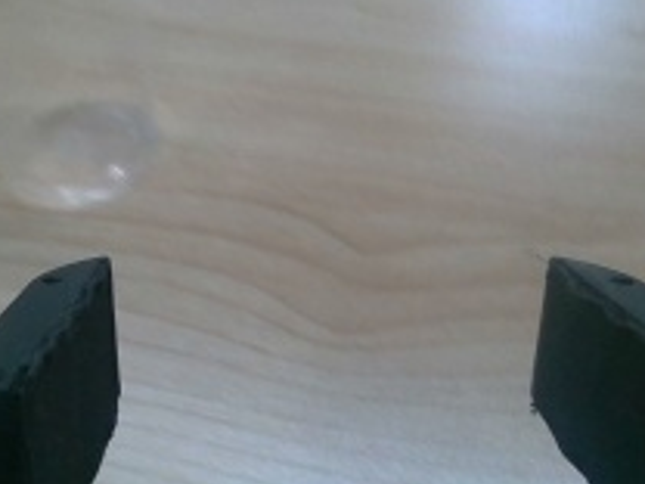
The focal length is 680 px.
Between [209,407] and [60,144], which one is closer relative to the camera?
[209,407]

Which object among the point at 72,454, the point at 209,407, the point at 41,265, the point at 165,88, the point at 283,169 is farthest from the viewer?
the point at 165,88

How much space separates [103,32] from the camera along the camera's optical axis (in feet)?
0.807

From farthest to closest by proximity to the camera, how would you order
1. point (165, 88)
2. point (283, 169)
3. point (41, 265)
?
point (165, 88) > point (283, 169) > point (41, 265)

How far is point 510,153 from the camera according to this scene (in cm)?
20.4

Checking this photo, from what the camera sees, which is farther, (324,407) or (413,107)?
(413,107)

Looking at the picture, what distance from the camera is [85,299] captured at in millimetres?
85

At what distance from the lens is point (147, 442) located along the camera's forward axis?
150 mm

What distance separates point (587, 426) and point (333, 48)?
0.573 ft

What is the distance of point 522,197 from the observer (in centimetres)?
19.4

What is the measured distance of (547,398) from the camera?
106 millimetres

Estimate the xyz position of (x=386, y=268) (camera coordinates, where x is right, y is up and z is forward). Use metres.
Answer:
(0.016, -0.007, 0.180)

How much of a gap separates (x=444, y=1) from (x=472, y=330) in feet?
0.452

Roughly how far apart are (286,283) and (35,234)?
0.246ft

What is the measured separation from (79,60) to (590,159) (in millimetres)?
172

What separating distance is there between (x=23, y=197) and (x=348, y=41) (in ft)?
0.397

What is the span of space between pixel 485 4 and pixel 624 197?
9.5 centimetres

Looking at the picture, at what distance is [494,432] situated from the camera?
0.152 m

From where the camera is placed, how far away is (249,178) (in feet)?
0.656

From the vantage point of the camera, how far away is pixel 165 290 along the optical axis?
17.6cm

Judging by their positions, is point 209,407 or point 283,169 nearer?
point 209,407

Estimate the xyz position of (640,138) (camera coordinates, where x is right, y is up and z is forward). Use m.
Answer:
(0.093, 0.031, 0.208)

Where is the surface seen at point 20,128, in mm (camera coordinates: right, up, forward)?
(-99, 37, 214)
